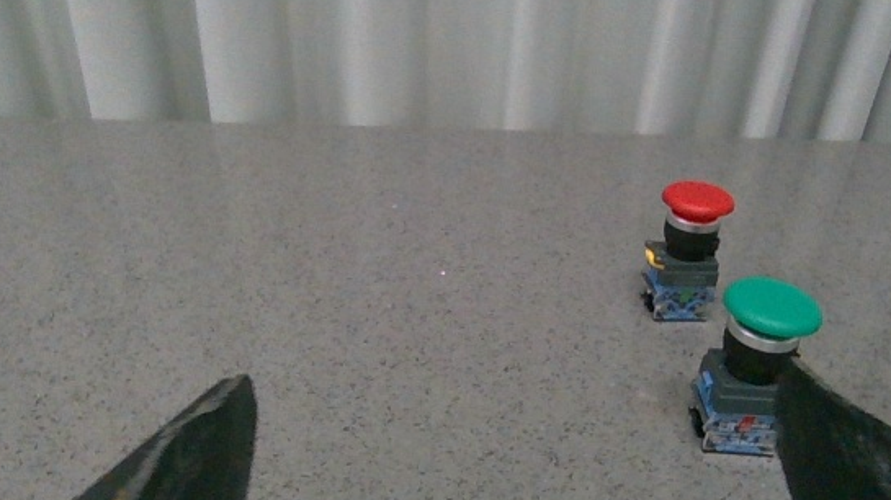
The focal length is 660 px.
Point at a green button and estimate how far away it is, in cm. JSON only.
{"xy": [769, 308], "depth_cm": 25.5}
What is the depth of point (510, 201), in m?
0.514
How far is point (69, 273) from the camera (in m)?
0.402
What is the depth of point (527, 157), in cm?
60.3
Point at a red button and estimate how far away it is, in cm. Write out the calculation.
Position in the image: (697, 201)
Opposite edges: (664, 202), (733, 202)
Span in the image = 733 - 664 = 69 px
Actual span ≈ 3.5 cm
Depth = focal length · actual span / span in the image = 660 · 3.5 / 69 = 33.5 cm
